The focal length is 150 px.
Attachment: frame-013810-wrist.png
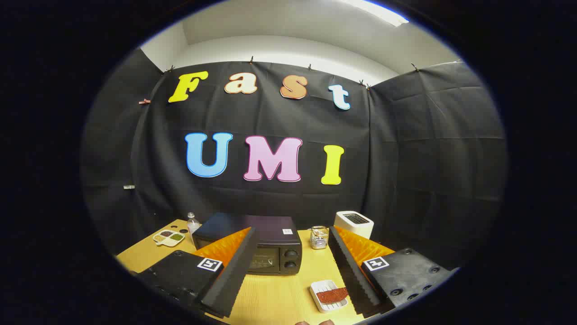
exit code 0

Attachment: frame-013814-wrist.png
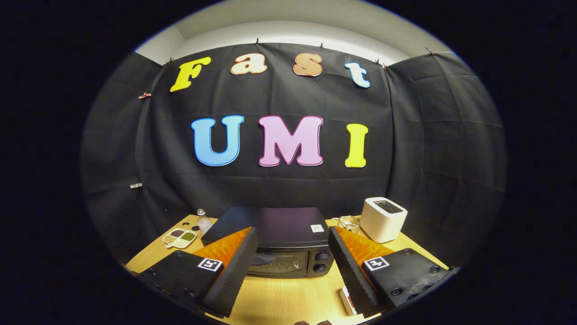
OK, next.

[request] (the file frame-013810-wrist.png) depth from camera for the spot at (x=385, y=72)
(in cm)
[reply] 120.8 centimetres.
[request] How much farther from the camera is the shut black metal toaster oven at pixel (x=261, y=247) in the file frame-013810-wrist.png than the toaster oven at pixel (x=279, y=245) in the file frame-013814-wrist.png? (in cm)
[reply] 6.1 centimetres.
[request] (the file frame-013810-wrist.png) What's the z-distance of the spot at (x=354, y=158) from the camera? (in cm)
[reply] 106.9 centimetres.
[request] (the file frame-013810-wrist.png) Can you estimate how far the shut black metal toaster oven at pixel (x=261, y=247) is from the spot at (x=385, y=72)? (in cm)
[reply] 228.2 centimetres.
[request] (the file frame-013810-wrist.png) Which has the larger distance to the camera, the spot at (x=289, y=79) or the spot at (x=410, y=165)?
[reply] The spot at (x=289, y=79).
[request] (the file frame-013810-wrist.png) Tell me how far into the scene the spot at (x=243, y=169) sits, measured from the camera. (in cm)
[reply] 87.5 centimetres.
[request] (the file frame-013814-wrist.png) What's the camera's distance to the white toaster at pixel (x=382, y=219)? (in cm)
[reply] 44.9 centimetres.
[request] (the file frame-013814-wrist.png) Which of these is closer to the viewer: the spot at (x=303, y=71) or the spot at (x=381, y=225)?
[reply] The spot at (x=381, y=225).
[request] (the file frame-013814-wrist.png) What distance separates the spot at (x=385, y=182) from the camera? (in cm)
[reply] 94.5 centimetres.
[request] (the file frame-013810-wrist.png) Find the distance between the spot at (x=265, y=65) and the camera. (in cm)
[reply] 89.8 centimetres.
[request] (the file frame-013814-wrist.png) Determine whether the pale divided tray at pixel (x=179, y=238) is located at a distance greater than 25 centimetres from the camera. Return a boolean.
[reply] True
